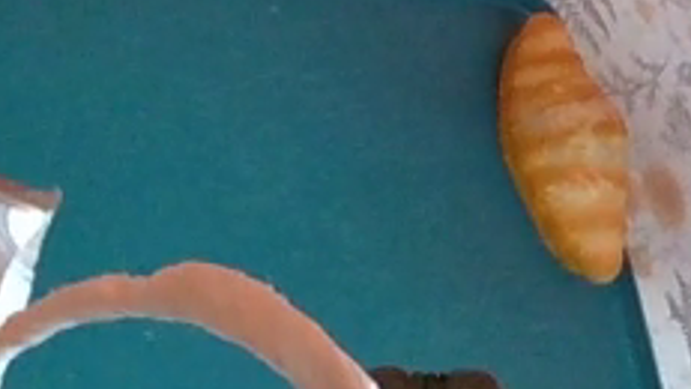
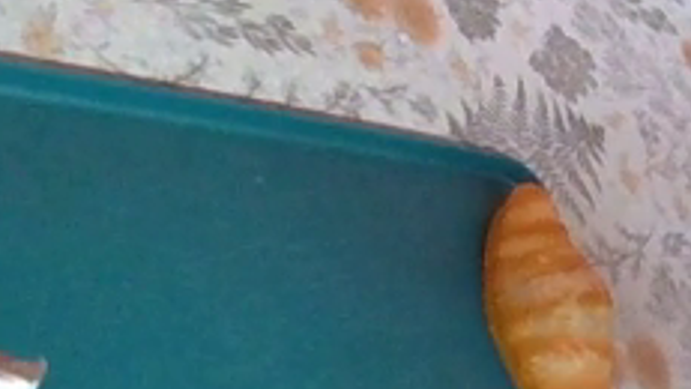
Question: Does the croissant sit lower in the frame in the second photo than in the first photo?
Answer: yes

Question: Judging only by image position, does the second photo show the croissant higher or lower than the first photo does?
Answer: lower

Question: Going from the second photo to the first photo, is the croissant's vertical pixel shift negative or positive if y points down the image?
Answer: negative

